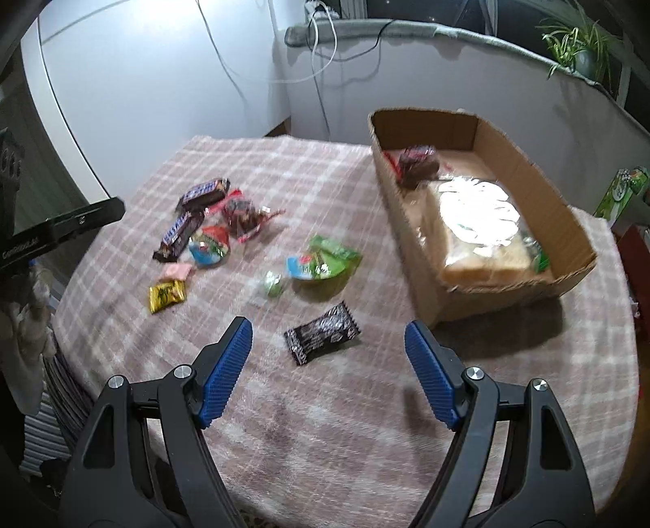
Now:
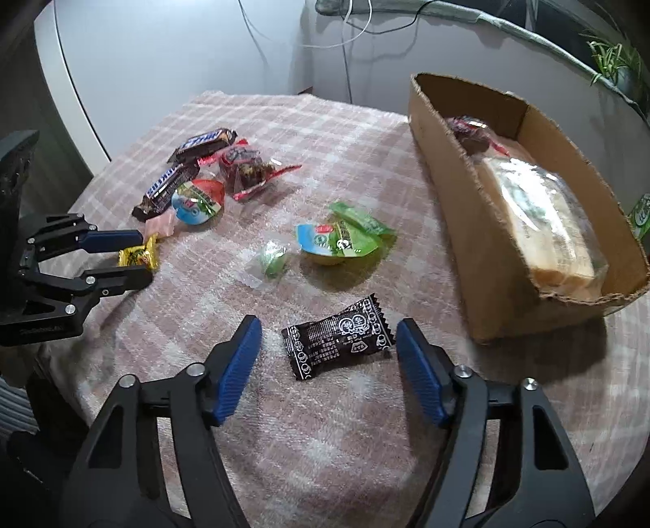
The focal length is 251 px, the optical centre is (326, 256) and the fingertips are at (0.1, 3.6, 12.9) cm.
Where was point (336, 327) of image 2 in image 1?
[319, 326]
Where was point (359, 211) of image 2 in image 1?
[332, 241]
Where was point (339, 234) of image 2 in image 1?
[317, 262]
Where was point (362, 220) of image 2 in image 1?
[333, 249]
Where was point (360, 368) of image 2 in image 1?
[340, 353]
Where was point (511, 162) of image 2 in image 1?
[454, 181]
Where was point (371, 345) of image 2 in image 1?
[344, 335]
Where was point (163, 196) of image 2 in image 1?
[178, 242]
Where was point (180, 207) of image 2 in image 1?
[196, 252]
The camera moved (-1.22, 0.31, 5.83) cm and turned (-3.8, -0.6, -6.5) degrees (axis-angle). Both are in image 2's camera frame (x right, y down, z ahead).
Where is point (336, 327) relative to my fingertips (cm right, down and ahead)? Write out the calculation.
Same point in image 1: (319, 326)
Lens distortion: too large to triangulate
Depth ≈ 11.5 cm
Right of the camera = (x - centre x) · depth / focal length = (336 - 326) · 11.5 / 251 = 0.5 cm
Down from the camera = (y - centre y) · depth / focal length = (327 - 256) · 11.5 / 251 = 3.3 cm
Offset = (right, down, depth) - fingertips = (0.5, 3.3, 11.5) - (0.1, 3.6, 12.9) = (0.4, -0.3, -1.4) cm
Would closing now pinch that exact spot? yes
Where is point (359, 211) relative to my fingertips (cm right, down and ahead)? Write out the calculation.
Same point in image 1: (332, 241)
Lens distortion: small
Corrected for the turn = (332, 241) rotated by (3.8, 0.6, 6.5) degrees = (337, 225)
Parallax in x = 337 - 359 = -22 px
Pixels from centre = 337 - 326 = 11 px
Depth = (focal length · move right - pixels from centre · move ahead) / parallax = (251 · (-1.22) - 11 · 5.83) / (-22) = (-306.22 - 64.13) / (-22) = -370.35 / (-22) = 16.8 cm
Right of the camera = (x - centre x) · depth / focal length = (359 - 326) · 16.8 / 251 = 2.2 cm
Down from the camera = (y - centre y) · depth / focal length = (211 - 256) · 16.8 / 251 = -3.0 cm
Offset = (right, down, depth) - fingertips = (2.2, -3.0, 16.8) - (0.1, 3.6, 12.9) = (2.1, -6.6, 3.9) cm
Would closing now pinch that exact spot? no
